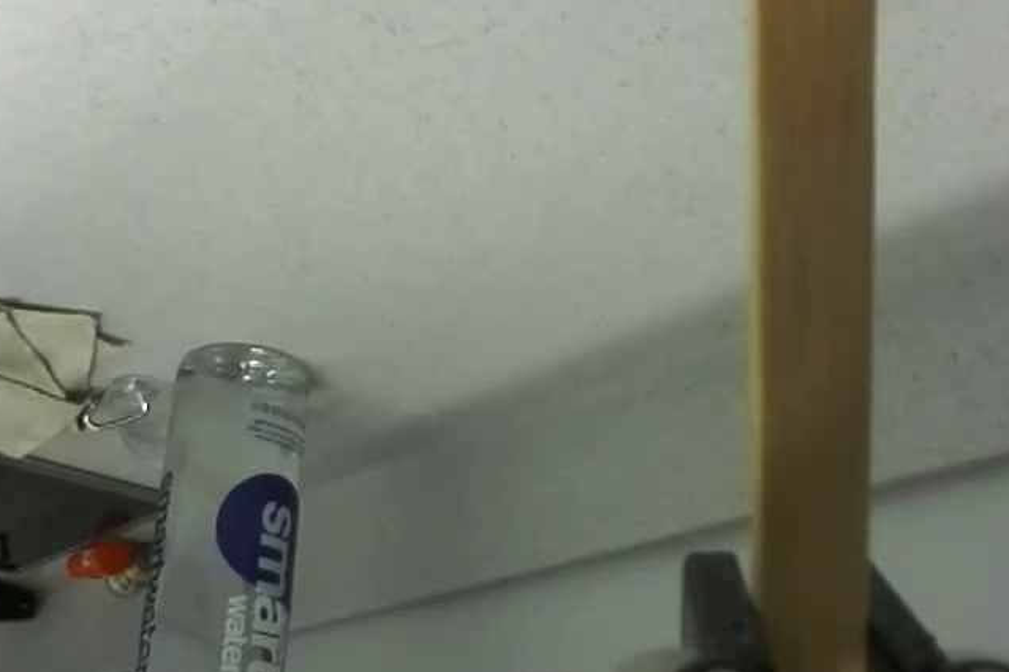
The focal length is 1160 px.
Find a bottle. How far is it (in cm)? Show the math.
Location: (223, 552)
Edges: (143, 623), (286, 639)
Size in the image = √((286 − 143)² + (639 − 623)²) = 144 px
True size ≈ 6.9 cm
Distance from the camera = focal length × true size / size in the image = 1160 × 6.9 / 144 = 55.6 cm
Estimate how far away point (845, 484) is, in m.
0.14
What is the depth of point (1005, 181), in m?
0.47
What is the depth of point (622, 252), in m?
0.53
